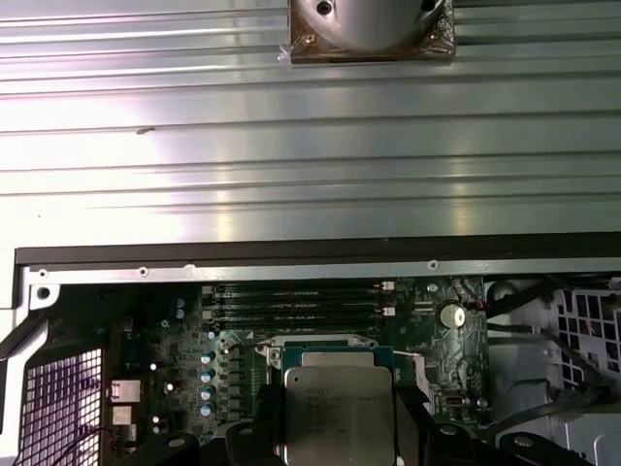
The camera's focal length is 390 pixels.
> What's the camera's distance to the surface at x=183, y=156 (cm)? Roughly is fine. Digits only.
37
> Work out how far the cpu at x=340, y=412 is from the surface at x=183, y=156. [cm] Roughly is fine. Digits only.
30
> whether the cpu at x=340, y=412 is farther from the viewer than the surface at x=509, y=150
No.
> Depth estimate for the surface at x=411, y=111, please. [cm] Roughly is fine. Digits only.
37
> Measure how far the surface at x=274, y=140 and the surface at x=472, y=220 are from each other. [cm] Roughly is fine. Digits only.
20
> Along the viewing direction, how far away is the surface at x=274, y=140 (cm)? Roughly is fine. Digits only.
37
